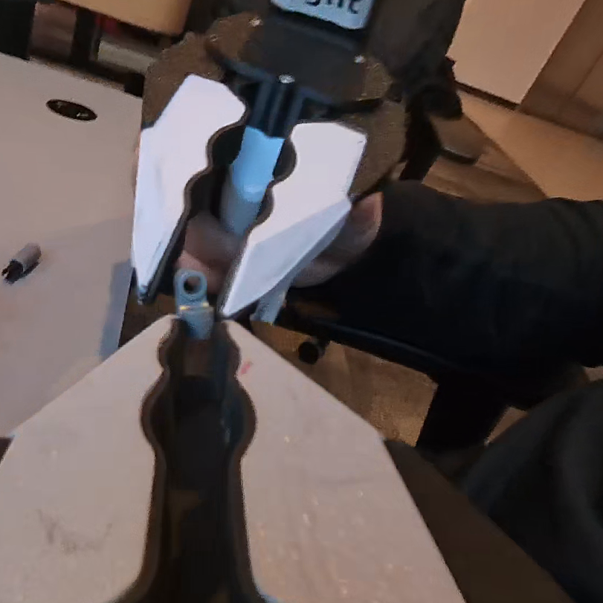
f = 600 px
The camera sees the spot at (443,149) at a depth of 40.1 inches.
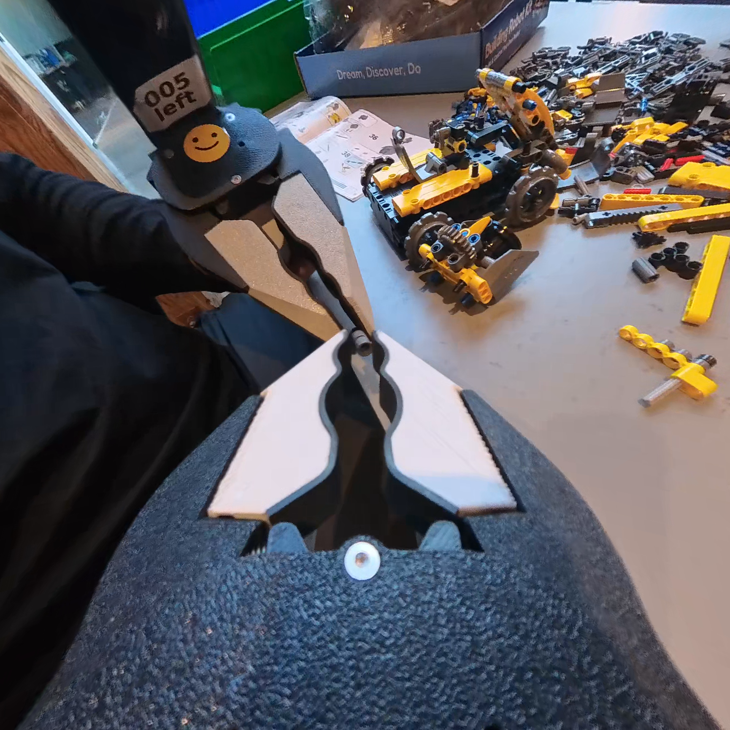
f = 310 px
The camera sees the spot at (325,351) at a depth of 4.6 inches.
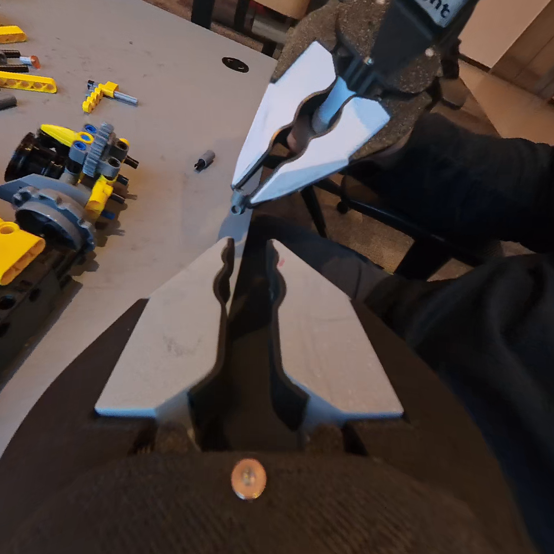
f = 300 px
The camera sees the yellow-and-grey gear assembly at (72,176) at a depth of 5.8 inches.
